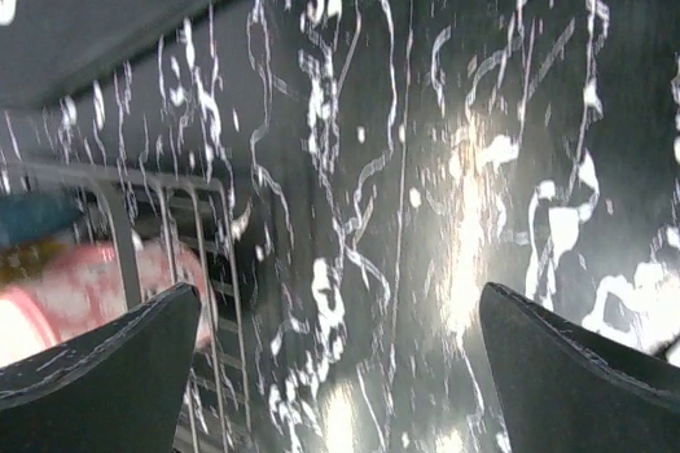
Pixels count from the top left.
How far past the fingertips, in the pointing direction, is the bag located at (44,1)?
1. 0.351 metres 2. 0.574 metres
1
Side offset from my fingertips to the bag?
1. 0.258 metres to the left 2. 0.258 metres to the right
1
